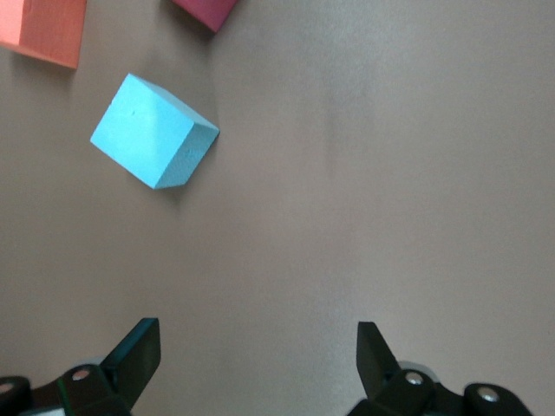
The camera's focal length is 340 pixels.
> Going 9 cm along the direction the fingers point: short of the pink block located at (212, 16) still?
yes
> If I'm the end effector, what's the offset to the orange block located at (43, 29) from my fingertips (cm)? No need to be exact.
18 to the left, 20 up, 11 forward
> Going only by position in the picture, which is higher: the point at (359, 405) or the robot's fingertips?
the robot's fingertips
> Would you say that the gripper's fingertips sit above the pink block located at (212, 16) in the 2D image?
no
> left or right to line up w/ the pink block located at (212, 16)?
left
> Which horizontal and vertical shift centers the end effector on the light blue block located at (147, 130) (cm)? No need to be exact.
9 to the left, 11 up
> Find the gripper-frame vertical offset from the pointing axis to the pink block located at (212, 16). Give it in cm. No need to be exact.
21 up
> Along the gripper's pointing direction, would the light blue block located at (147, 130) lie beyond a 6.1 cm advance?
yes
